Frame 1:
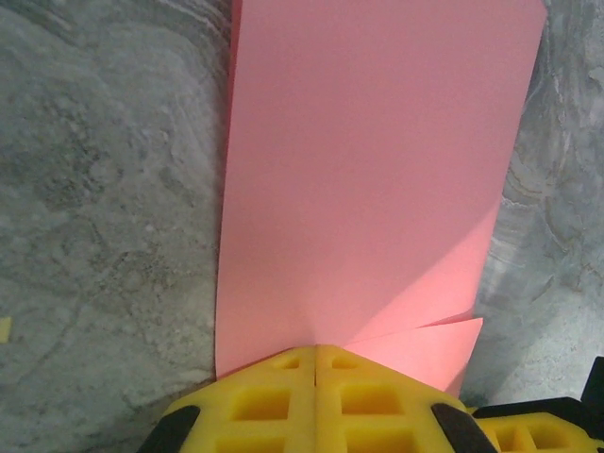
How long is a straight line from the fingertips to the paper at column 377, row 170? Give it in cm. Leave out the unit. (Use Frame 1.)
5.2

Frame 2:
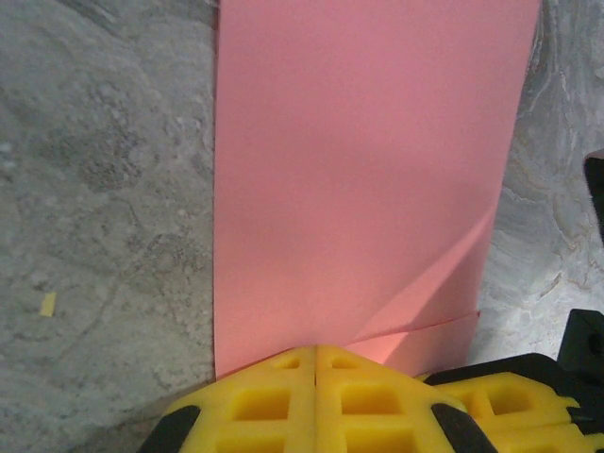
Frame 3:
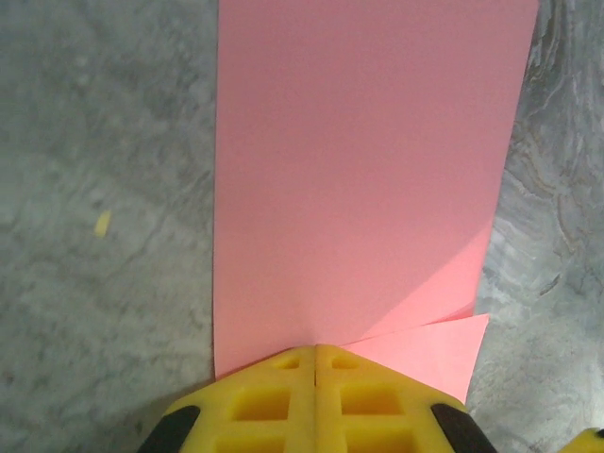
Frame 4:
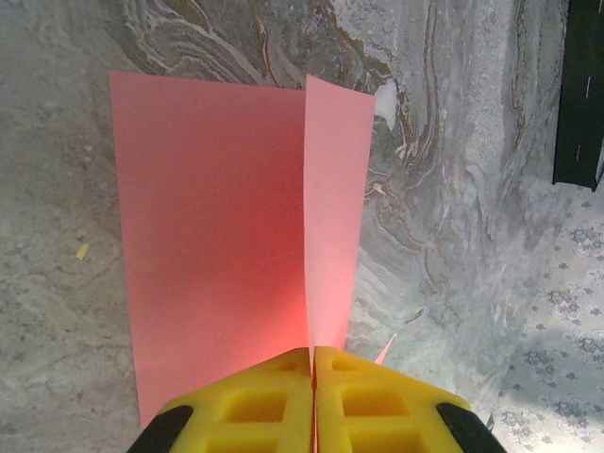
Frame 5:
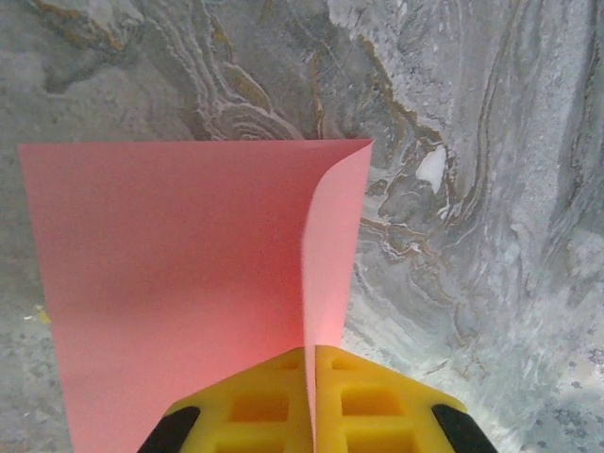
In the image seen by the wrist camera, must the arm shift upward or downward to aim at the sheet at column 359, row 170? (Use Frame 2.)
up

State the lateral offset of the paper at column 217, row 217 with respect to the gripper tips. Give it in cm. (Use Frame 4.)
3.0 left

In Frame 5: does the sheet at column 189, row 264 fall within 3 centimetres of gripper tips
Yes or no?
No.

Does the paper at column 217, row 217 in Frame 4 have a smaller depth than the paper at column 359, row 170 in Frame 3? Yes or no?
No.

